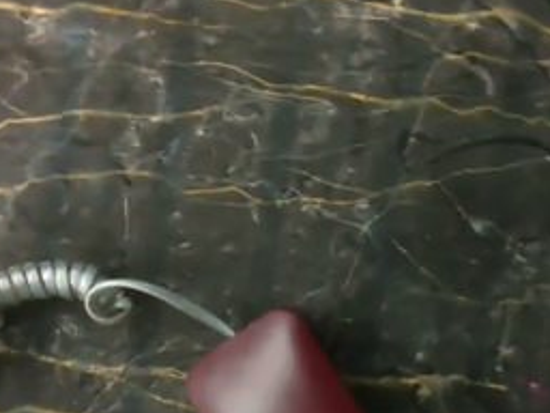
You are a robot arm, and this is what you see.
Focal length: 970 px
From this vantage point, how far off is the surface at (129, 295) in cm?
34.6
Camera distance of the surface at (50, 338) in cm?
34.7
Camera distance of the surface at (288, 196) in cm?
34.4
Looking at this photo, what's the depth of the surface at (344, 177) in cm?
34.3
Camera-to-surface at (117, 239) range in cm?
34.7
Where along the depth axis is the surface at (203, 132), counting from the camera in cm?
34.6
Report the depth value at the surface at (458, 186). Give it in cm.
34.0
